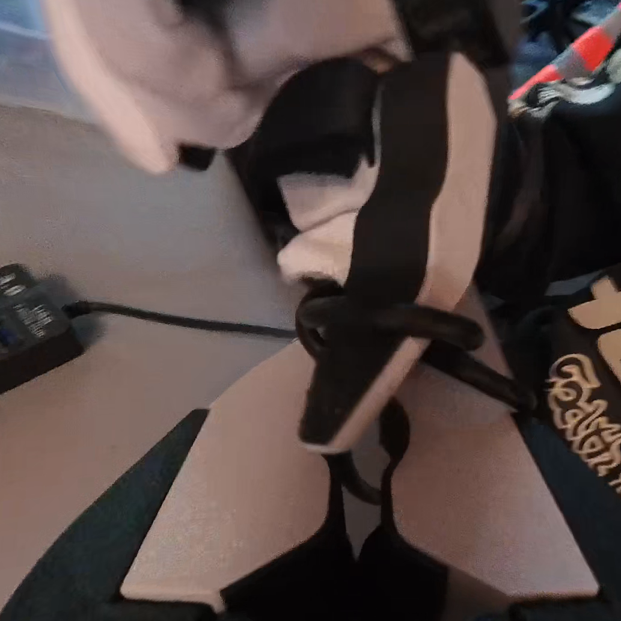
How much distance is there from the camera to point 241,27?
4.75 inches

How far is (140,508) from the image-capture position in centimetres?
7.6

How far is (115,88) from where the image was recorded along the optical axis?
0.388 ft

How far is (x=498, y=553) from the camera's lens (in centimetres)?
6.2

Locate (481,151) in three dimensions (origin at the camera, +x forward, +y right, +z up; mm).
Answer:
(107, 38, 34)

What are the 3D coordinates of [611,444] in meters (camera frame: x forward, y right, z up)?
(0.269, 0.185, -0.082)

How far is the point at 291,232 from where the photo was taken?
0.498 feet

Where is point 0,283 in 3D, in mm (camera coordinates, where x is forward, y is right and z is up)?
(236, -135, 10)

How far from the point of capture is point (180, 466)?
0.08 meters

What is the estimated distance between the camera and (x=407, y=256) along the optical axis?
0.269 ft

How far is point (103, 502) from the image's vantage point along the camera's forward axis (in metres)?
0.08

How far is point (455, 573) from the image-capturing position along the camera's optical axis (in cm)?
6.0
